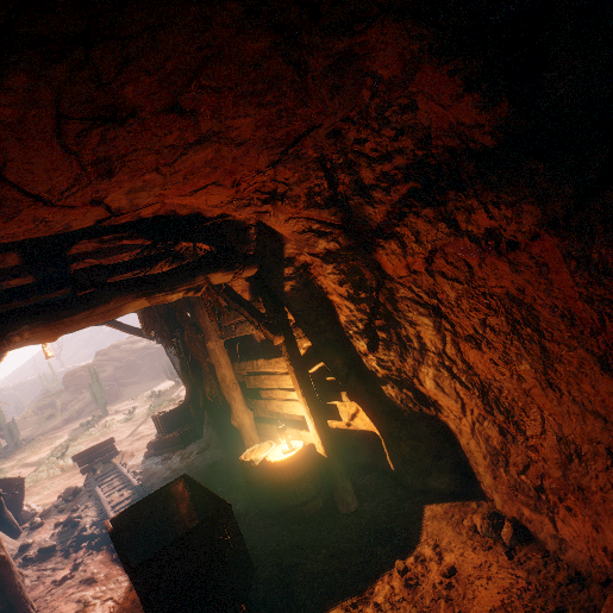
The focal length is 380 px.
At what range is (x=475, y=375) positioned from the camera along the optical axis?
390 cm

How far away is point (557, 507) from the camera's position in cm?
353

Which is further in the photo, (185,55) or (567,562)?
(567,562)

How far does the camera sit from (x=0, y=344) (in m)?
3.32

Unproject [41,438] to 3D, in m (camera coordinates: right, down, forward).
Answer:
(-17.78, 8.89, 25.03)

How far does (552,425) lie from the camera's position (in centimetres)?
337

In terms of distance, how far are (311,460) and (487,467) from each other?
7.94ft

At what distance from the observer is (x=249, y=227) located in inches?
187

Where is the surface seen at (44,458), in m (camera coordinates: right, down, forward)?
(-12.73, 7.44, 18.13)

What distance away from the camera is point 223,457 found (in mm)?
8914

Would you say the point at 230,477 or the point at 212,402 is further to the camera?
the point at 212,402

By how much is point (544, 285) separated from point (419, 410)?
91.6 inches

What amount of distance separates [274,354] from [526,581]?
14.4 ft

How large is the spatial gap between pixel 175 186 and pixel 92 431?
70.7 ft

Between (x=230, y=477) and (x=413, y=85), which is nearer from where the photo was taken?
(x=413, y=85)

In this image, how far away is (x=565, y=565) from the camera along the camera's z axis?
3.46 metres

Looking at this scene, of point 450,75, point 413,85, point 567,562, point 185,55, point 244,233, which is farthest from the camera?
point 244,233

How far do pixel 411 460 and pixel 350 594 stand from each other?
1.88 meters

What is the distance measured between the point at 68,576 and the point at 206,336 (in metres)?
4.55

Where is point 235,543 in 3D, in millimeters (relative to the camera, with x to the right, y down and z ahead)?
(-712, 2367, 3697)

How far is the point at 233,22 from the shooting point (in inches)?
74.2

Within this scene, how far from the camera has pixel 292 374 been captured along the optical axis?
5.38 meters

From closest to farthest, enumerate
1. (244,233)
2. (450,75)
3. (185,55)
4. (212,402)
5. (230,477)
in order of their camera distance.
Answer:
(185,55) < (450,75) < (244,233) < (230,477) < (212,402)
